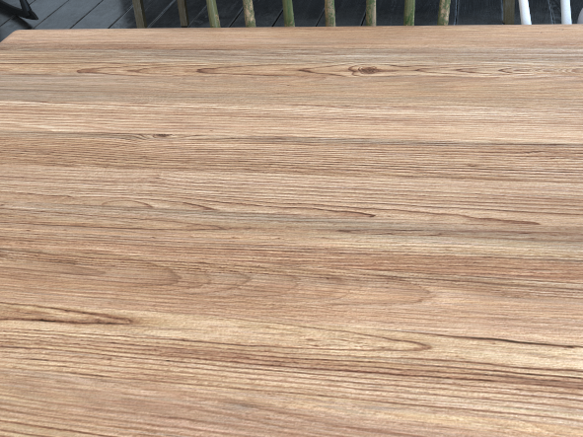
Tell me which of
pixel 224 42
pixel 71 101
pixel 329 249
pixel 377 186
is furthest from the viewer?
pixel 224 42

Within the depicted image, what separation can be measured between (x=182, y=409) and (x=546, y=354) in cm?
28

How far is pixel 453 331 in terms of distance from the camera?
2.35 ft

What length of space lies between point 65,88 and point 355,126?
43 cm

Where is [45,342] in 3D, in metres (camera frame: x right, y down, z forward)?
(-0.21, 0.10, 0.74)

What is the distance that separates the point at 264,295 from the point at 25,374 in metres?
0.21

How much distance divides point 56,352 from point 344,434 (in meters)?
0.25

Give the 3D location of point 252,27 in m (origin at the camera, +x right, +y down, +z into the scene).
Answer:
(-0.06, -0.30, 1.36)

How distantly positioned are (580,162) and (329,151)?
0.27m

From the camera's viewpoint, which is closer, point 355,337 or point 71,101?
point 355,337

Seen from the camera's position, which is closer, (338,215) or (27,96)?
(338,215)

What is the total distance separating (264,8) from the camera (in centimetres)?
351

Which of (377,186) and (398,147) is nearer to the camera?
(377,186)

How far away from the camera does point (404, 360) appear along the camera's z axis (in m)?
0.69

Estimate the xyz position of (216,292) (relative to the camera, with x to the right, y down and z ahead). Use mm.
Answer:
(-67, 65, 784)

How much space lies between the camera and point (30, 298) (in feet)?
2.62

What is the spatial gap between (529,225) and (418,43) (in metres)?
0.46

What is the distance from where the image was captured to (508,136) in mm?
974

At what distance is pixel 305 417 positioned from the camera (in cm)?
65

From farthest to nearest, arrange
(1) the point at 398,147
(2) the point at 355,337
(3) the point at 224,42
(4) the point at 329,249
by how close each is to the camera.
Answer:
(3) the point at 224,42
(1) the point at 398,147
(4) the point at 329,249
(2) the point at 355,337

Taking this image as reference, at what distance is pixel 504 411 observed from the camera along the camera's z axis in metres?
0.64

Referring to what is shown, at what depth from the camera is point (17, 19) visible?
368 centimetres

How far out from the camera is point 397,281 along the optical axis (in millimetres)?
775
